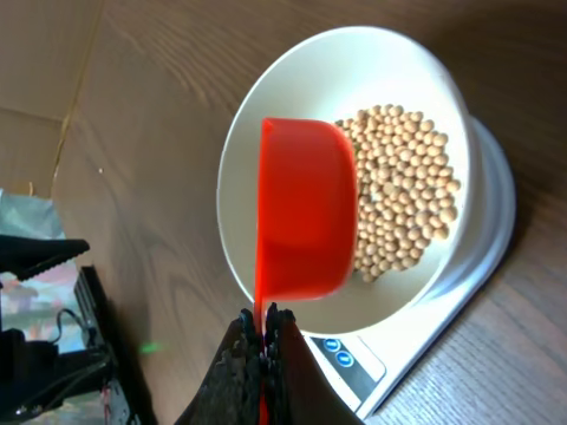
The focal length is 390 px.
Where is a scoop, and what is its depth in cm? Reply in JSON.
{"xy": [306, 172], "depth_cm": 9.8}
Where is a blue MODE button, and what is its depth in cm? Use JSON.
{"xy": [345, 360], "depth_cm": 28.0}
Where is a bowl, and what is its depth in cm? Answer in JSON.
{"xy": [356, 69], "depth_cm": 23.1}
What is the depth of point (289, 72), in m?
0.24
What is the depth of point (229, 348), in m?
0.08
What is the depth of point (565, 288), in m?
0.20
